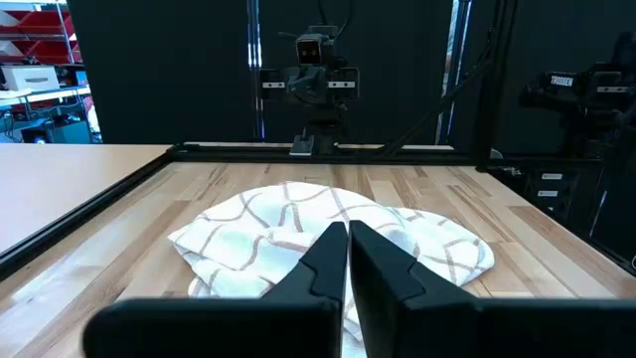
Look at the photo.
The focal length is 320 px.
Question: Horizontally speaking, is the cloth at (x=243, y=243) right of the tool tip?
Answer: no

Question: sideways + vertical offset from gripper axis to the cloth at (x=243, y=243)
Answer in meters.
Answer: left: 0.101 m, down: 0.140 m

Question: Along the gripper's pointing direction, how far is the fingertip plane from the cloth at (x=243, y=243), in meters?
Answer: about 0.234 m

